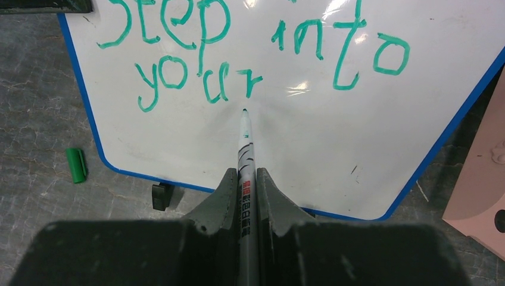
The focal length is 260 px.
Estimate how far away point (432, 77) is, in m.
0.163
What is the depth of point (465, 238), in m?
0.277
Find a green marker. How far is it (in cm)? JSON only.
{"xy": [244, 140], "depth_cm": 15.3}
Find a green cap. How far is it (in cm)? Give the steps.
Location: (76, 164)
Edges: (73, 148), (81, 182)
Apparent span = sqrt((81 - 73)^2 + (182 - 148)^2) = 35 px
Actual span ≈ 4.1 cm
Distance from the camera = focal length * actual span / apparent span = 260 * 4.1 / 35 = 30.5 cm
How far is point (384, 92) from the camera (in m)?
0.174
